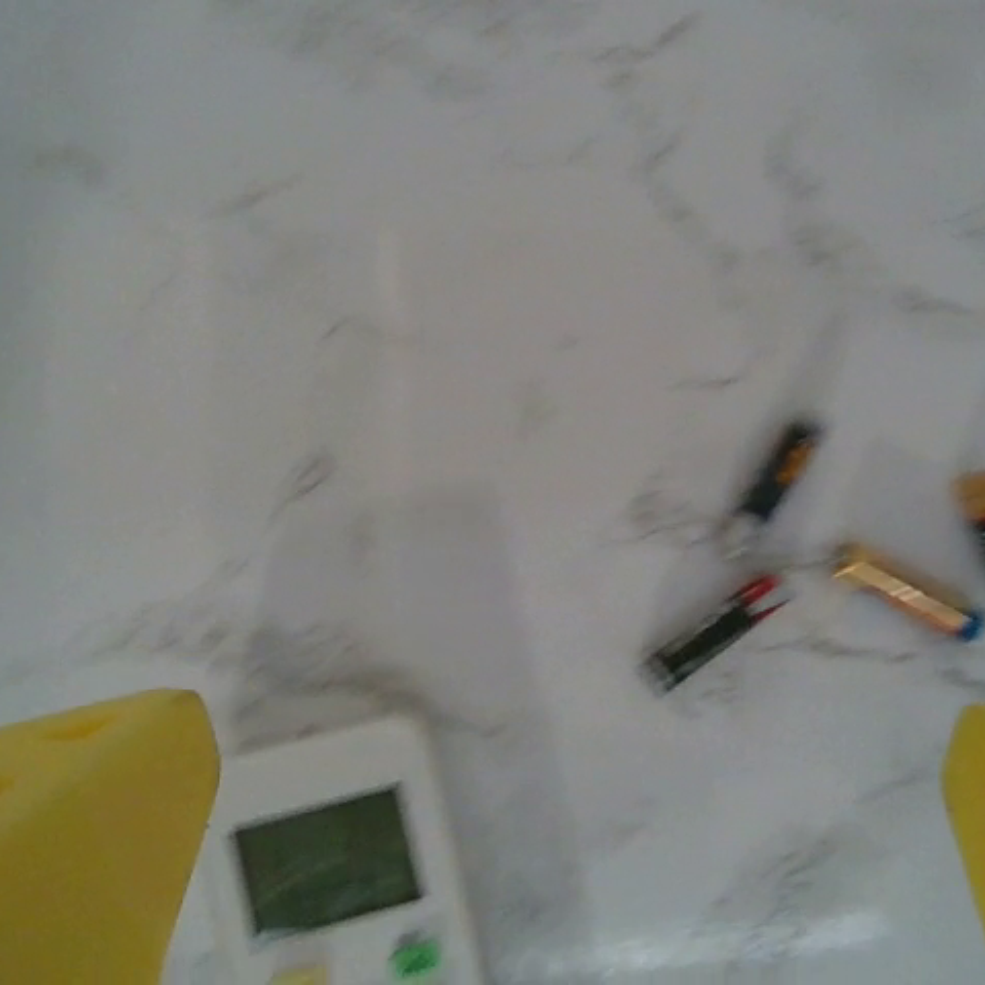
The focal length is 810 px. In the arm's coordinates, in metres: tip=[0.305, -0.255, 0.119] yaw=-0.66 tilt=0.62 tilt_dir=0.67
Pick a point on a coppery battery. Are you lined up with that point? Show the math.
Coppery battery: pixel (979, 491)
Going straight down, the gripper lands at: (510, 643)
Error right in the image: about 0.124 m
Error up in the image: about 0.041 m
Image right, in the arm's axes = (cos(yaw), sin(yaw)) = (cos(-0.66), sin(-0.66)) = (0.790, -0.613)
Image up, in the arm's axes = (-sin(yaw), cos(yaw)) = (0.613, 0.790)
Move = error right * image right + error up * image up = 0.124 * (0.790, -0.613) + 0.041 * (0.613, 0.790) = (0.123, -0.044) m
New position = tip + move = (0.305, -0.255) + (0.123, -0.044) = (0.428, -0.299) m
Distance to move = sqrt(0.123^2 + (-0.044)^2) = 0.131 m
Lined up (within 0.02 m)? 0.131 >= 0.02, so no
